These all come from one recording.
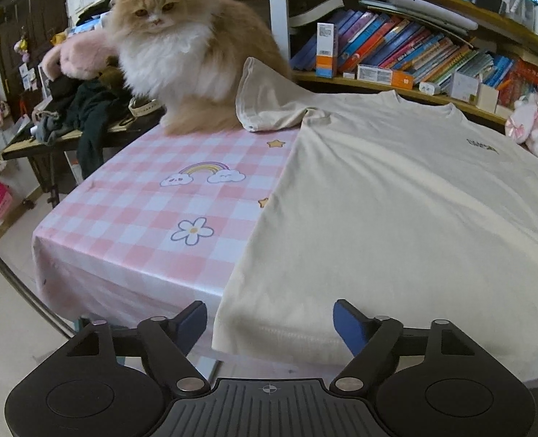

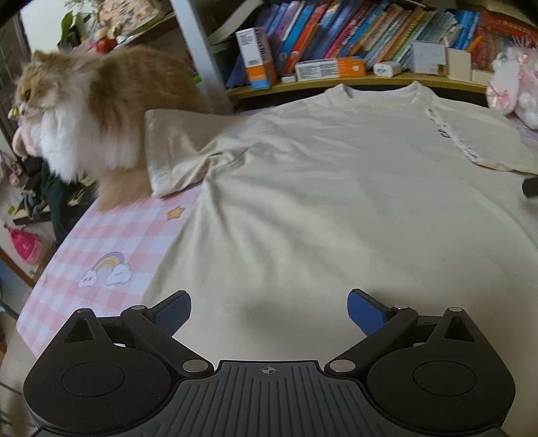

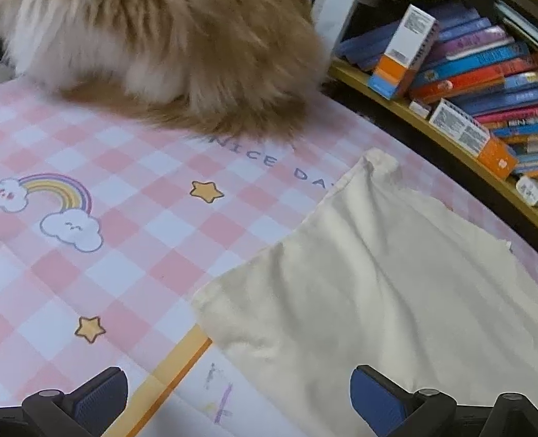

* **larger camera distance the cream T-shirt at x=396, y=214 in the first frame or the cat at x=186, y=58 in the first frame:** The cat.
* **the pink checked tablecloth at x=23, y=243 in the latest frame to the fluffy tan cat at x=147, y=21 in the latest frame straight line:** 0.20m.
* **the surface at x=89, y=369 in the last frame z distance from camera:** 0.15m.
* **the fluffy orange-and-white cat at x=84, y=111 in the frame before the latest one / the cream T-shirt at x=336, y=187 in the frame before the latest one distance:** 0.35m.
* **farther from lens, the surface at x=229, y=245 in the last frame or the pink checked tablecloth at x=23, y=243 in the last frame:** The surface at x=229, y=245 in the last frame.
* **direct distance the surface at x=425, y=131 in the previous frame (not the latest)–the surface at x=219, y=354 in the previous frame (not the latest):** 0.36m.
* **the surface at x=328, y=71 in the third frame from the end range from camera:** 0.57m.
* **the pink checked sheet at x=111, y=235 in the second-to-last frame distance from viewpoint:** 0.30m.
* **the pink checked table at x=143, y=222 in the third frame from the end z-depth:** 0.25m.
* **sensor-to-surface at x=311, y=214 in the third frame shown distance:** 0.29m.
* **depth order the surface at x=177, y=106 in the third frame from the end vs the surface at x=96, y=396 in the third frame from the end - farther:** The surface at x=177, y=106 in the third frame from the end.
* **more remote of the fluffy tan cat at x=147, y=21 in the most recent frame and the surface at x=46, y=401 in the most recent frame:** The fluffy tan cat at x=147, y=21 in the most recent frame.
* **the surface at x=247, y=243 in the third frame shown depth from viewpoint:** 0.25m.
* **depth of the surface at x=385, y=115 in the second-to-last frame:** 0.34m.
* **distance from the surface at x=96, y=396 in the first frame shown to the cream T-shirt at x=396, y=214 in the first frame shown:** 0.26m.
